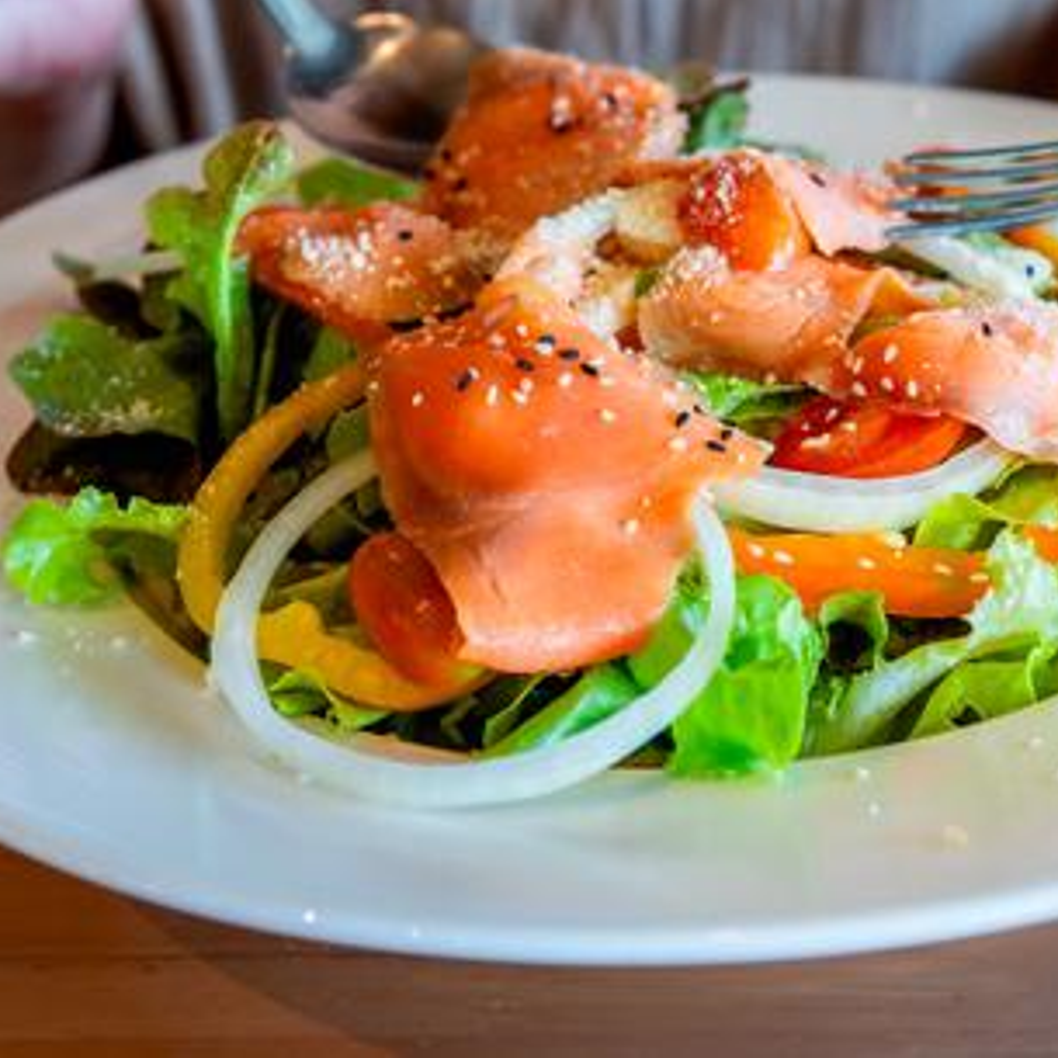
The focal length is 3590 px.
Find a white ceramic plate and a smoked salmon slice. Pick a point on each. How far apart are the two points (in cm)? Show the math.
White ceramic plate: pixel (650, 844), depth ≈ 51.8 cm
Smoked salmon slice: pixel (542, 476), depth ≈ 54.7 cm
Gap across the image ≈ 5.4 cm
Depth gap = 54.7 - 51.8 = 2.9 cm
Total distance = √(gap across the image² + depth gap²) = √(5.4² + 2.9²) = 6.1 cm
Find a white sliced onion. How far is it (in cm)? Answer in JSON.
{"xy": [438, 764], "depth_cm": 53.8}
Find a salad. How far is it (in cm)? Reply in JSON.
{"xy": [657, 449], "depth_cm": 55.3}
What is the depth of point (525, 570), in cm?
54.2
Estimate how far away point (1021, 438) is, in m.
0.582
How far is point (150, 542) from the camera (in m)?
0.597
